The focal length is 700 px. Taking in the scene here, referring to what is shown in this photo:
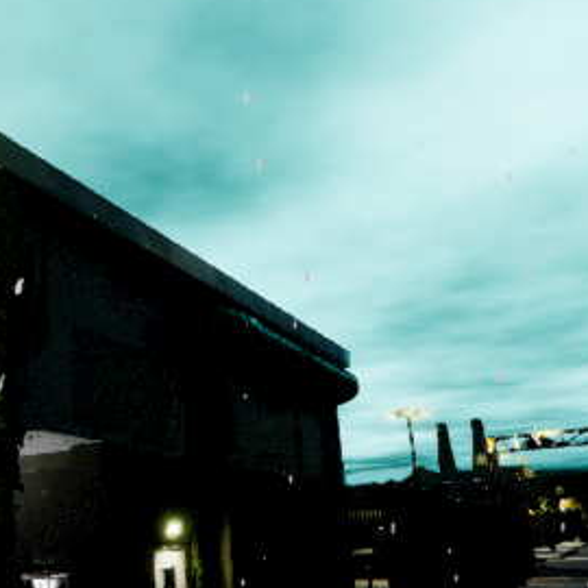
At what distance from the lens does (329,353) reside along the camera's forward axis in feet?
97.5

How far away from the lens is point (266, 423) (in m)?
25.5

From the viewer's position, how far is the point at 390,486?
249 feet

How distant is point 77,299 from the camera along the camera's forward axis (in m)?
16.3

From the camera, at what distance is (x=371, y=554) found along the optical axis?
43.2 m

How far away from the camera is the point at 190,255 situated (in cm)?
1988

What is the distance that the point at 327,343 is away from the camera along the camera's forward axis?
29.7 m

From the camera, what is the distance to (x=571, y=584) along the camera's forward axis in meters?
37.8
